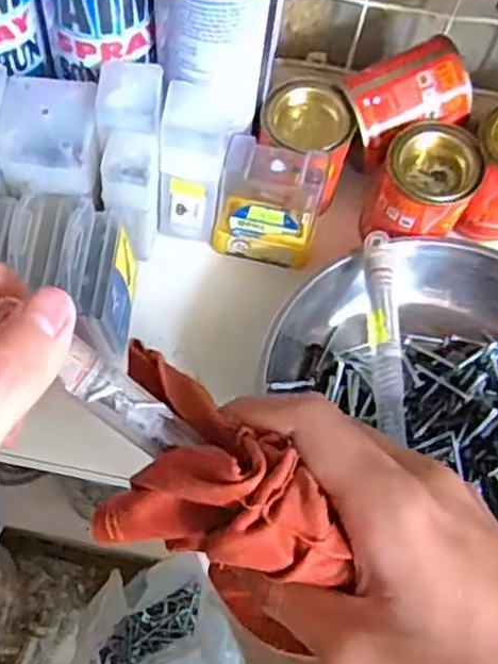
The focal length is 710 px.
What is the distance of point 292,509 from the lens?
0.214 metres

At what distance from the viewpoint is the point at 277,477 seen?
0.218 m

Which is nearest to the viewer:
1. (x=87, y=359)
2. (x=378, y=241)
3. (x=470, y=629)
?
(x=470, y=629)

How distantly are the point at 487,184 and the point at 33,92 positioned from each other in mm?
273

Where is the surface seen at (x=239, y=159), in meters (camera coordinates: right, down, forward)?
(-0.007, -0.096, 0.434)

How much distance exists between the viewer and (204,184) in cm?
44.0

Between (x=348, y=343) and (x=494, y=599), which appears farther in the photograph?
(x=348, y=343)

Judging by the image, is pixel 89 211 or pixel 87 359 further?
pixel 89 211

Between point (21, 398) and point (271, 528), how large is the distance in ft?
0.286

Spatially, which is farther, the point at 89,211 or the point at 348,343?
the point at 348,343

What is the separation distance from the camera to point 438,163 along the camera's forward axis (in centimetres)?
45.8

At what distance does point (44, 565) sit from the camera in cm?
66.0

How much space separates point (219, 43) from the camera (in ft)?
1.320

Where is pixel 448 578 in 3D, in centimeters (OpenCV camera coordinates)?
(5.8, 7.3, 20.8)

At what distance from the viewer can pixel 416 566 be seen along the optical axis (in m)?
0.209

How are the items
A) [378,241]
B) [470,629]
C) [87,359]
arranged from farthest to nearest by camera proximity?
[378,241]
[87,359]
[470,629]

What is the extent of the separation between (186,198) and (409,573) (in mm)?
300

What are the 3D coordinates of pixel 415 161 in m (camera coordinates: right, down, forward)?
(0.096, -0.097, 0.459)

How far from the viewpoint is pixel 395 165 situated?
1.484ft

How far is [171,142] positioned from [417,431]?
0.720 ft

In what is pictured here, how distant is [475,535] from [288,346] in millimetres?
243

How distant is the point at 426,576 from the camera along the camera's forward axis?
0.208 meters

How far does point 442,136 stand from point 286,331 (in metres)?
0.140
